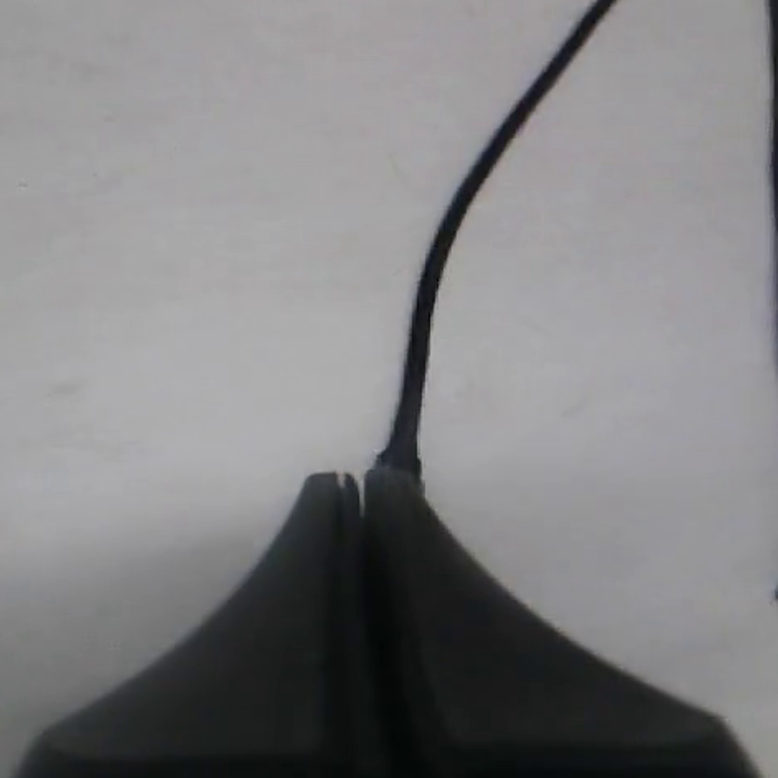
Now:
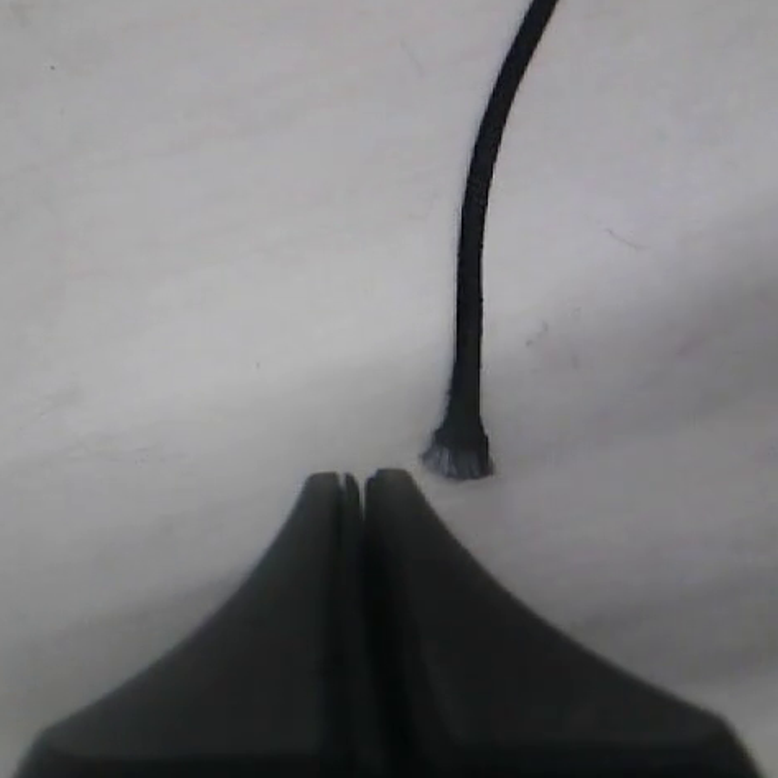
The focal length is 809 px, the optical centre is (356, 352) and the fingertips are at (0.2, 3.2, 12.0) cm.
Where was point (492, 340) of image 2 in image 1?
[430, 388]
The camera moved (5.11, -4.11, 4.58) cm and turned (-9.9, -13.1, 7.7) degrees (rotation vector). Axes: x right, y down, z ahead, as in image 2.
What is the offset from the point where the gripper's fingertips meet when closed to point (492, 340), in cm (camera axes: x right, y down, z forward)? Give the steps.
In image 1: (430, 388)
Lens distortion: small
With the camera's turn undone = (430, 388) rotated by (9.9, 13.1, -7.7) degrees = (620, 222)
Disparity in x = 620 - 492 = 128 px
Pixels from centre = 620 - 356 = 264 px
Depth = (focal length * move right - pixels from centre * move ahead) / disparity = (809 * 5.11 - 264 * 4.58) / 128 = (4133.99 - 1209.12) / 128 = 2924.87 / 128 = 22.9 cm
Right of the camera = (x - centre x) * depth / focal length = (492 - 356) * 22.9 / 809 = 3.8 cm
Down from the camera = (y - centre y) * depth / focal length = (340 - 352) * 22.9 / 809 = -0.3 cm
From the fingertips = (right, down, depth) - fingertips = (3.8, -0.3, 22.9) - (0.2, 3.2, 12.0) = (3.6, -3.5, 10.9) cm
Would the fingertips close on that exact spot? no
